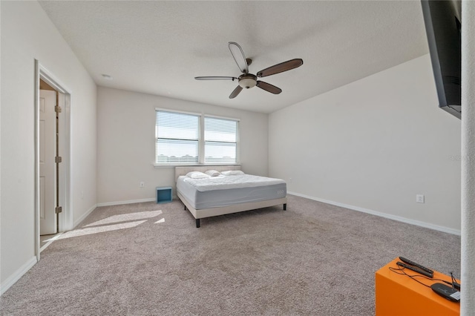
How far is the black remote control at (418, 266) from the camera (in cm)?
108.0
